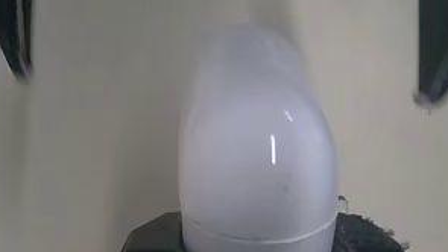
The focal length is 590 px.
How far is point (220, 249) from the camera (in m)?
0.072
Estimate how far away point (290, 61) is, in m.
0.085
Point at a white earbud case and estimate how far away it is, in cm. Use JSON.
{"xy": [258, 213], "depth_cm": 6.9}
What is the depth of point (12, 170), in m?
0.166
